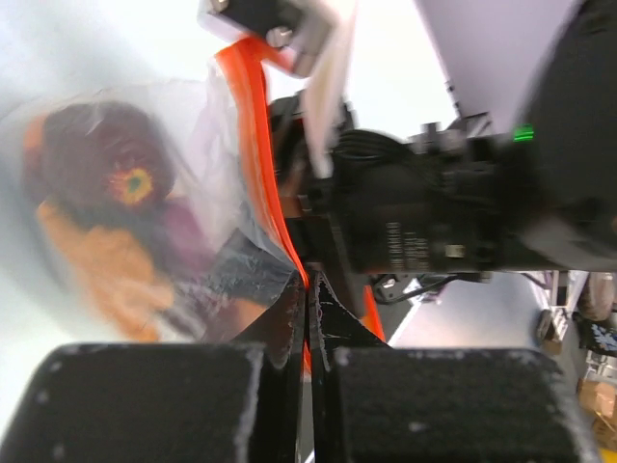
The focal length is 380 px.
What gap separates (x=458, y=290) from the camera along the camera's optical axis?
0.62 metres

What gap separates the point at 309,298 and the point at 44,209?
263mm

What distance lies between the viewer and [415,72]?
56.6 cm

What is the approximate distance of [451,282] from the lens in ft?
1.99

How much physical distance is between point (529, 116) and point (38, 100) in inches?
12.91

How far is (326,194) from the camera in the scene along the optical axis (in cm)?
14.8

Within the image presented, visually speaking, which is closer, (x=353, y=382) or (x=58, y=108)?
(x=353, y=382)

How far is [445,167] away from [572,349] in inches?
139.67

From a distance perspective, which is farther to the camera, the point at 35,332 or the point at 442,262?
the point at 35,332

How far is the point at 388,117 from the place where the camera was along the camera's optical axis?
0.53 meters

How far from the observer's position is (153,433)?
0.099 ft

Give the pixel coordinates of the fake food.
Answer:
[106, 193]

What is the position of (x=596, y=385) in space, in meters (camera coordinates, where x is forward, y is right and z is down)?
(3.012, 2.319, 1.289)

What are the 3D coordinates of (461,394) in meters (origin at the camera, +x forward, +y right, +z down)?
(0.032, 0.013, 0.014)

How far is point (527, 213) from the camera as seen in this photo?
12.6cm

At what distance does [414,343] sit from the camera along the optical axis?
1.803ft

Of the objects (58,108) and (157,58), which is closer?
(58,108)

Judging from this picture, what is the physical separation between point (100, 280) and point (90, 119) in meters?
0.13
